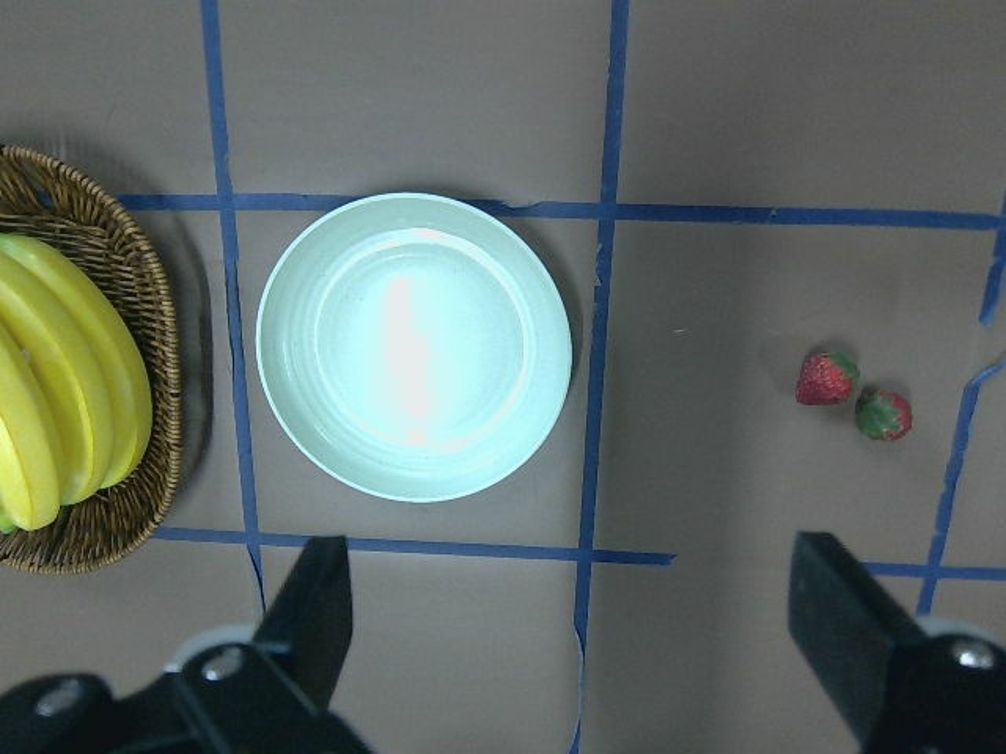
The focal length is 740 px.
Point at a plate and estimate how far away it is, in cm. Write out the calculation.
Pixel: (414, 346)
Opposite edges: (257, 347), (571, 347)
Span in pixels = 571 - 257 = 314 px
Real span: about 19.7 cm
Depth = focal length * real span / span in pixels = 740 * 19.7 / 314 = 46.4 cm
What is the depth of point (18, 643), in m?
0.564
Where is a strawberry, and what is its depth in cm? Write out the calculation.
Pixel: (829, 376)
Opposite edges: (827, 354), (827, 404)
Span in pixels = 404 - 354 = 50 px
Real span: about 3.1 cm
Depth = focal length * real span / span in pixels = 740 * 3.1 / 50 = 45.9 cm
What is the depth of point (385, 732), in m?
0.569
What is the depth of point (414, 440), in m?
0.491
